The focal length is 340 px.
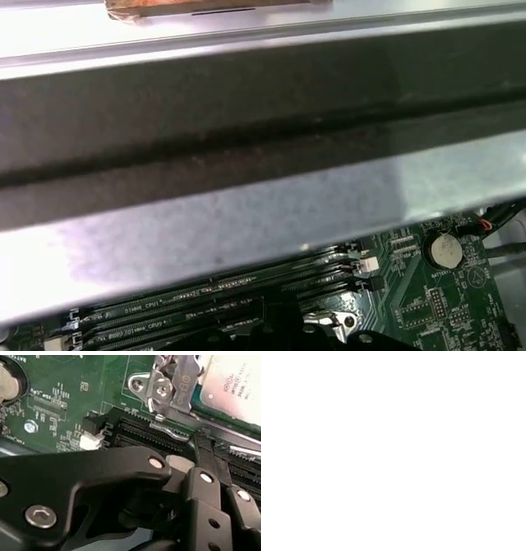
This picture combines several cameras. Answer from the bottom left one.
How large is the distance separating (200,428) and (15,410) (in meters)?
0.101

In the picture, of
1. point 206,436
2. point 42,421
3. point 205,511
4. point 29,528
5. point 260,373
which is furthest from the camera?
point 42,421

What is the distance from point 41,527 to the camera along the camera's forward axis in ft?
0.232

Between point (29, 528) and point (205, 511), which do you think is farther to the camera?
point (205, 511)

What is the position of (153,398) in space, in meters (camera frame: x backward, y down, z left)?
(-0.153, -0.024, -0.011)

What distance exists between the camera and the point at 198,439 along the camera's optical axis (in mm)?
147

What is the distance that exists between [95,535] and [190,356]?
0.079m

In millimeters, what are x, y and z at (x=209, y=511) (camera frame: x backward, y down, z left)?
(-94, 17, -22)

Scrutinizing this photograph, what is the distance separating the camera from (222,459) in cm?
14.2

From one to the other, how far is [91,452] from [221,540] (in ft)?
0.146

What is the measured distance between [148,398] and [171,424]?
0.057ft

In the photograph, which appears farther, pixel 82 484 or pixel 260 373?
pixel 260 373

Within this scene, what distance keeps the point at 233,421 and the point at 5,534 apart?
0.108 m

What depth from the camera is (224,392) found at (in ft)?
0.450

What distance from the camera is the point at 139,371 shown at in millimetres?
155

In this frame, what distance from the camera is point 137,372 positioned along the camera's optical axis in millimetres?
156

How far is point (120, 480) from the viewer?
3.80 inches

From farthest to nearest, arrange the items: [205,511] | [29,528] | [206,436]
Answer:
[206,436]
[205,511]
[29,528]

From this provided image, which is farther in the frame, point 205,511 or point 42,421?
point 42,421

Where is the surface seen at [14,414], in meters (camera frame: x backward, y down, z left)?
(-0.196, -0.020, 0.062)

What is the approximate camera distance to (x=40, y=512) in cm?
7.4

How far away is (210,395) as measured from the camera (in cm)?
14.0

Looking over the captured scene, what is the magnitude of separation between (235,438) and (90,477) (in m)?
0.086
